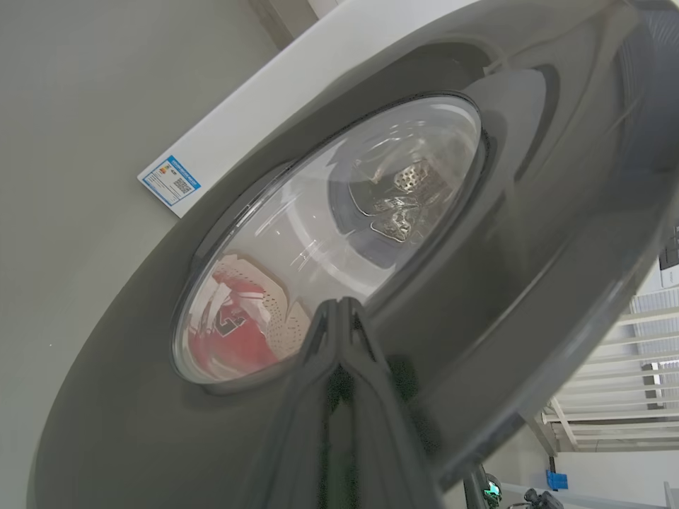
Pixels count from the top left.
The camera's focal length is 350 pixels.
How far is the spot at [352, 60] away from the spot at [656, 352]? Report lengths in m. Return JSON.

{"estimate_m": 1.844}

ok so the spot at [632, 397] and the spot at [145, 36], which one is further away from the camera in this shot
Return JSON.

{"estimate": "spot at [632, 397]"}

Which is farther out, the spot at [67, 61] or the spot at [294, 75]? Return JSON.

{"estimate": "spot at [67, 61]"}

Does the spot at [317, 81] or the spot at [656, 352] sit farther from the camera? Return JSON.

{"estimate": "spot at [656, 352]"}

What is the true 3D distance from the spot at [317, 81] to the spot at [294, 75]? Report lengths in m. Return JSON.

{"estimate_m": 0.030}

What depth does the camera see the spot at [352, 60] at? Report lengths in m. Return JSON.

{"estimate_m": 0.389}

